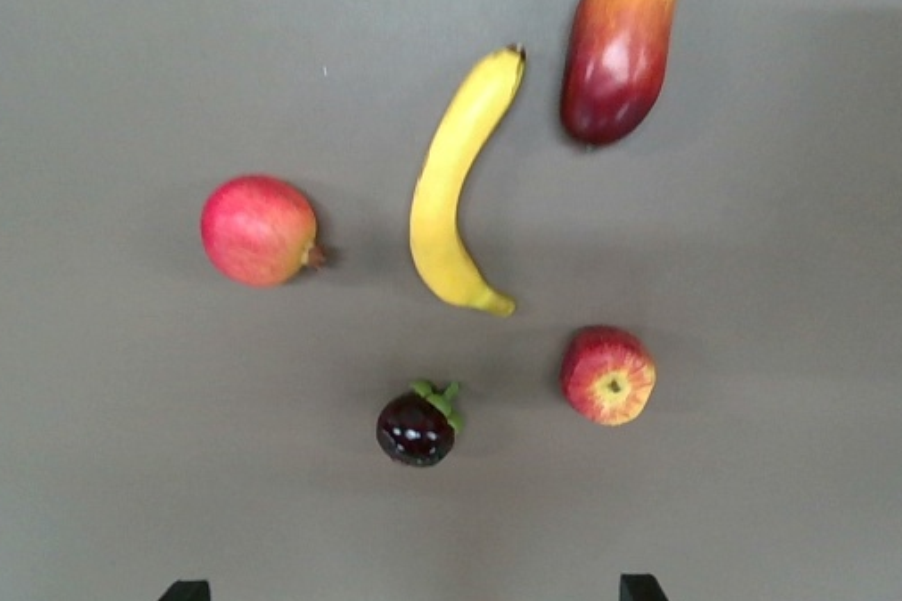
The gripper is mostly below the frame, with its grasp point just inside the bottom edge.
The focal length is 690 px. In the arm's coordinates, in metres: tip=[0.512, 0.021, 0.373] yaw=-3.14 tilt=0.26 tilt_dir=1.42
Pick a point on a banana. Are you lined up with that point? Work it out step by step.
Banana: at (444, 263)
Spot straight below the gripper: (469, 241)
Offset right in the picture ≈ -0.017 m
Offset up in the picture ≈ -0.008 m
Picture right, in the arm's axes = (cos(yaw), sin(yaw)) = (cos(-3.14), sin(-3.14)) = (-1.000, -0.002)
Picture up, in the arm's axes = (-sin(yaw), cos(yaw)) = (0.002, -1.000)
Move = offset right × picture right + offset up × picture up = -0.017 × (-1.000, -0.002) + (-0.008) × (0.002, -1.000) = (0.017, 0.008) m
New position = tip + move = (0.512, 0.021) + (0.017, 0.008) = (0.529, 0.029) m
Length of the move = √(0.017² + 0.008²) = 0.019 m
Lined up (within 0.02 m)? 0.019 < 0.02, so yes
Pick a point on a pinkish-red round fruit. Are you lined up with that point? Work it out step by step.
Pinkish-red round fruit: at (257, 222)
Spot straight below the gripper: (469, 241)
Offset right in the picture ≈ -0.139 m
Offset up in the picture ≈ 0.028 m
Picture right, in the arm's axes = (cos(yaw), sin(yaw)) = (cos(-3.14), sin(-3.14)) = (-1.000, -0.002)
Picture up, in the arm's axes = (-sin(yaw), cos(yaw)) = (0.002, -1.000)
Move = offset right × picture right + offset up × picture up = -0.139 × (-1.000, -0.002) + 0.028 × (0.002, -1.000) = (0.139, -0.028) m
New position = tip + move = (0.512, 0.021) + (0.139, -0.028) = (0.651, -0.007) m
Length of the move = √(0.139² + (-0.028)²) = 0.142 m
Lined up (within 0.02 m)? 0.142 ≥ 0.02, so no
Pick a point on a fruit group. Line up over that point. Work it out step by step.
Fruit group: at (623, 20)
Spot straight below the gripper: (469, 241)
Offset right in the picture ≈ 0.097 m
Offset up in the picture ≈ 0.148 m
Picture right, in the arm's axes = (cos(yaw), sin(yaw)) = (cos(-3.14), sin(-3.14)) = (-1.000, -0.002)
Picture up, in the arm's axes = (-sin(yaw), cos(yaw)) = (0.002, -1.000)
Move = offset right × picture right + offset up × picture up = 0.097 × (-1.000, -0.002) + 0.148 × (0.002, -1.000) = (-0.097, -0.148) m
New position = tip + move = (0.512, 0.021) + (-0.097, -0.148) = (0.415, -0.127) m
Length of the move = √((-0.097)² + (-0.148)²) = 0.177 m
Lined up to begin with (within 0.02 m)? 0.177 ≥ 0.02, so no
